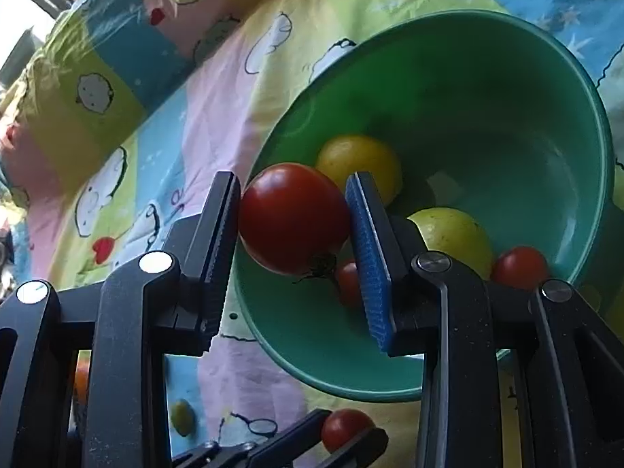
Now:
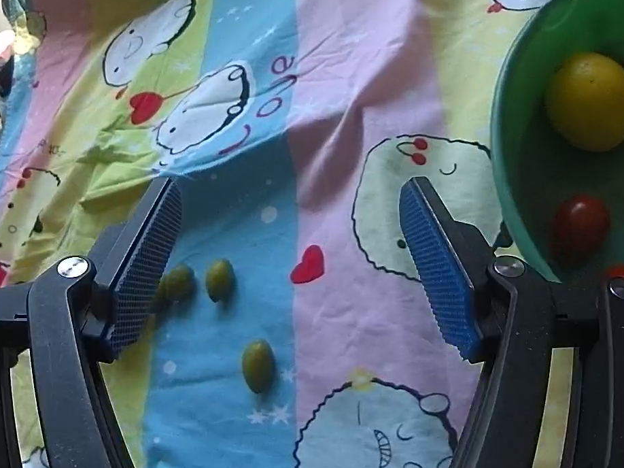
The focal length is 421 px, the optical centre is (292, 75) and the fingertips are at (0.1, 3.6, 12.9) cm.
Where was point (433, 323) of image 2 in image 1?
[268, 368]
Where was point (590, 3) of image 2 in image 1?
[335, 92]
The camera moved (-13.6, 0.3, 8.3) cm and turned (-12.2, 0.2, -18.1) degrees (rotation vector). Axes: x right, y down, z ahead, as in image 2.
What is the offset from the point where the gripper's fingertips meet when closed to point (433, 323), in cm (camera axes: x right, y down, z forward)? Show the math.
Match in image 1: (268, 368)
Lens distortion: too large to triangulate
Estimated depth ≈ 16.5 cm
Right of the camera ≈ 6.6 cm
Down from the camera ≈ 11.7 cm
Offset = (right, down, depth) − fingertips = (6.6, 11.7, 16.5) − (0.1, 3.6, 12.9) = (6.5, 8.1, 3.6) cm
Between the fingers? no
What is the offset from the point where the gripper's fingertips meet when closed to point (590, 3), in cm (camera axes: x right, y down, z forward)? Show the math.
Match in image 1: (335, 92)
Lens distortion: too large to triangulate
Estimated depth ≈ 18.6 cm
Right of the camera ≈ 16.3 cm
Down from the camera ≈ -4.0 cm
Offset = (right, down, depth) − fingertips = (16.3, -4.0, 18.6) − (0.1, 3.6, 12.9) = (16.2, -7.6, 5.7) cm
Between the fingers? no
